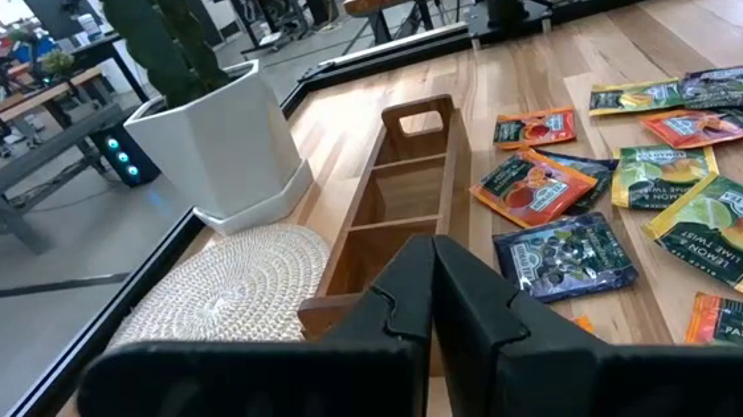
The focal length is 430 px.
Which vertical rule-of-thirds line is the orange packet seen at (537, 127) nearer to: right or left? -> Right
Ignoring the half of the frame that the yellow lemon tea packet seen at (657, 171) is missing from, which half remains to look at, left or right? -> Right
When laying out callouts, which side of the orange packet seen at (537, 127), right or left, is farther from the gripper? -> Right
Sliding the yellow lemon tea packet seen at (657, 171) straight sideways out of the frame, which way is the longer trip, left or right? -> Left
